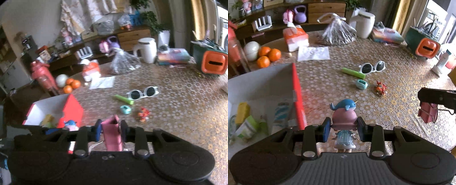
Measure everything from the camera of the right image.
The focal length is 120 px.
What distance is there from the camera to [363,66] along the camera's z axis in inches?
15.40

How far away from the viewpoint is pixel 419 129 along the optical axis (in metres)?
0.300

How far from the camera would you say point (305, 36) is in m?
0.427

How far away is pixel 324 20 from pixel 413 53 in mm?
505

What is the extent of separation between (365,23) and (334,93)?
1.306ft

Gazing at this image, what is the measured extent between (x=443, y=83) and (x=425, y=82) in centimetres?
16.9

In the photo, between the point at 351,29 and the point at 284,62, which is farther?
the point at 351,29

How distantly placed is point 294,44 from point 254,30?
1469mm

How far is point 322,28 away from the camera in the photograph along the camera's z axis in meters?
1.440

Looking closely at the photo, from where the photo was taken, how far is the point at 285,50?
1.468 feet

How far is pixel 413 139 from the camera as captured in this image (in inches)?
2.72

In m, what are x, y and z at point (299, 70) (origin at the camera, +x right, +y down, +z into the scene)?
(-0.152, -0.078, 0.389)

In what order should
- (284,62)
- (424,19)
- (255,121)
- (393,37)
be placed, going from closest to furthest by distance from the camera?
(255,121)
(284,62)
(393,37)
(424,19)

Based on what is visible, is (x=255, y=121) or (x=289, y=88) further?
(x=289, y=88)

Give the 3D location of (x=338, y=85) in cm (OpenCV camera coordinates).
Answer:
(-1.0, -2.0, 36.7)

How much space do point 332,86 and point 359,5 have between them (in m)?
1.500

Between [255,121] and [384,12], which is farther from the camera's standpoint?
[384,12]

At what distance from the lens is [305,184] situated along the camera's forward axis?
3.7cm

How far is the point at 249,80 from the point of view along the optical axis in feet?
0.791

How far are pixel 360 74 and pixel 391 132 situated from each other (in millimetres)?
313

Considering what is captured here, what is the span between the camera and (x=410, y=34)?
1.730 ft

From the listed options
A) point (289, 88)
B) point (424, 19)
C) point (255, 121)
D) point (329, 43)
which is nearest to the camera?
point (255, 121)

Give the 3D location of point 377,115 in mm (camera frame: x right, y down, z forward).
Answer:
(101, 64, 321)
